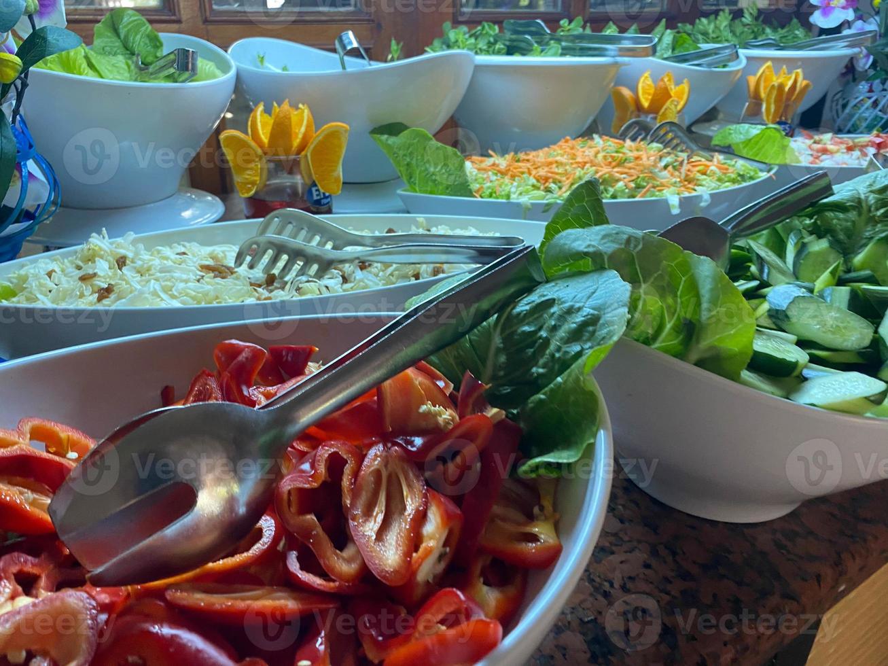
[request] How far away from the viewer does the large white serving bowl @ <613, 208> sit (centimetres)? Round it.
[reply] Around 85 centimeters
[request] How far does the red bell pepper slice @ <245, 602> lie from the point of view of this shot (centimetres)? Round it.
[reply] Around 40 centimeters
[request] Which is closer to the camera if you compare the sliced cucumber @ <818, 320> and the point at <431, 73>?
[reply] The sliced cucumber @ <818, 320>
[request] Farther one, the metal serving tongs @ <244, 445> or the point at <73, 363>?
[reply] The point at <73, 363>
[request] Is the distance from the camera to the point at <74, 145> smaller than the distance from the camera to the point at <383, 561>? True or false?
[reply] False
[request] Measure the straight-line distance from the point at <431, 73> to the red bell pepper slice @ <245, 602>. Use centimetres. Round it.
[reply] Around 73 centimeters
[request] In the actual world, the metal serving tongs @ <244, 445> is how far from the point at <73, 363> (centimetres)? Round it.
[reply] Around 15 centimeters
[request] Please give distance of the large white serving bowl @ <613, 208> from the sliced cucumber @ <818, 320>. Use centimetres. Round it.
[reply] Around 34 centimeters
